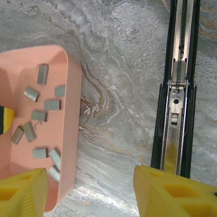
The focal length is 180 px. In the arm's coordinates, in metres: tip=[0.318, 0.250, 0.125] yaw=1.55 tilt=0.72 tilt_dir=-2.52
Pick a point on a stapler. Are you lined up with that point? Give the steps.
Stapler: at (176, 90)
Spot straight below the gripper: (137, 151)
Offset right in the picture ≈ 0.042 m
Offset up in the picture ≈ 0.056 m
Picture right, in the arm's axes = (cos(yaw), sin(yaw)) = (cos(1.55), sin(1.55)) = (0.021, 1.000)
Picture up, in the arm's axes = (-sin(yaw), cos(yaw)) = (-1.000, 0.021)
Move = offset right × picture right + offset up × picture up = 0.042 × (0.021, 1.000) + 0.056 × (-1.000, 0.021) = (-0.055, 0.043) m
Goal = tip + move = (0.318, 0.250) + (-0.055, 0.043) = (0.263, 0.293) m
Length of the move = √((-0.055)² + 0.043²) = 0.070 m
Lined up (within 0.02 m)? 0.070 ≥ 0.02, so no
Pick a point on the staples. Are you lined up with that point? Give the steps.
Staples: at (52, 105)
Spot straight below the gripper: (137, 151)
Offset right in the picture ≈ -0.108 m
Offset up in the picture ≈ 0.058 m
Picture right, in the arm's axes = (cos(yaw), sin(yaw)) = (cos(1.55), sin(1.55)) = (0.021, 1.000)
Picture up, in the arm's axes = (-sin(yaw), cos(yaw)) = (-1.000, 0.021)
Move = offset right × picture right + offset up × picture up = -0.108 × (0.021, 1.000) + 0.058 × (-1.000, 0.021) = (-0.060, -0.107) m
Goal = tip + move = (0.318, 0.250) + (-0.060, -0.107) = (0.258, 0.143) m
Length of the move = √((-0.060)² + (-0.107)²) = 0.123 m
Lined up (within 0.02 m)? 0.123 ≥ 0.02, so no
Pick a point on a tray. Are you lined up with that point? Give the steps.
Tray: at (2, 72)
Spot straight below the gripper: (137, 151)
Offset right in the picture ≈ -0.178 m
Offset up in the picture ≈ 0.107 m
Picture right, in the arm's axes = (cos(yaw), sin(yaw)) = (cos(1.55), sin(1.55)) = (0.021, 1.000)
Picture up, in the arm's axes = (-sin(yaw), cos(yaw)) = (-1.000, 0.021)
Move = offset right × picture right + offset up × picture up = -0.178 × (0.021, 1.000) + 0.107 × (-1.000, 0.021) = (-0.111, -0.176) m
Goal = tip + move = (0.318, 0.250) + (-0.111, -0.176) = (0.207, 0.074) m
Length of the move = √((-0.111)² + (-0.176)²) = 0.208 m
Lined up (within 0.02 m)? 0.208 ≥ 0.02, so no
